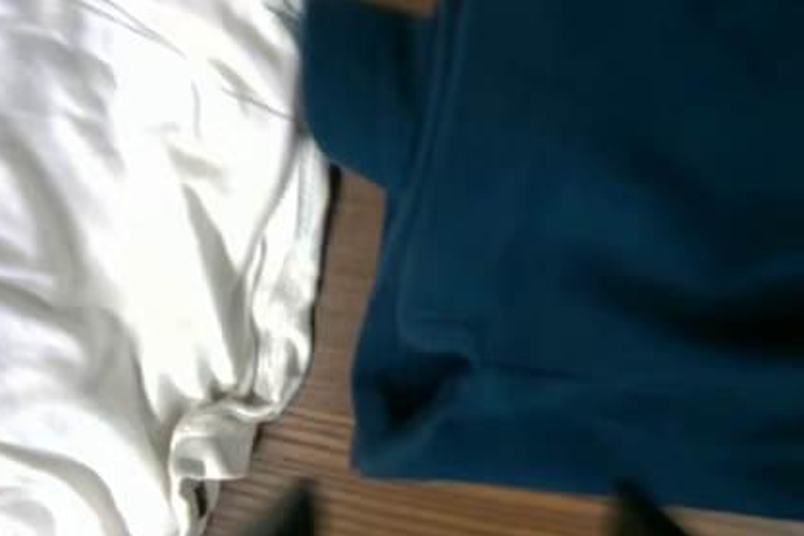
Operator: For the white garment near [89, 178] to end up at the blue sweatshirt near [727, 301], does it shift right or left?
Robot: Right
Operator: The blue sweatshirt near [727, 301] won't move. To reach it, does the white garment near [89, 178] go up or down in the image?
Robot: Down
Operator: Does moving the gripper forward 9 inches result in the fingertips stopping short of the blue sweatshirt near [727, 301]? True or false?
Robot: False
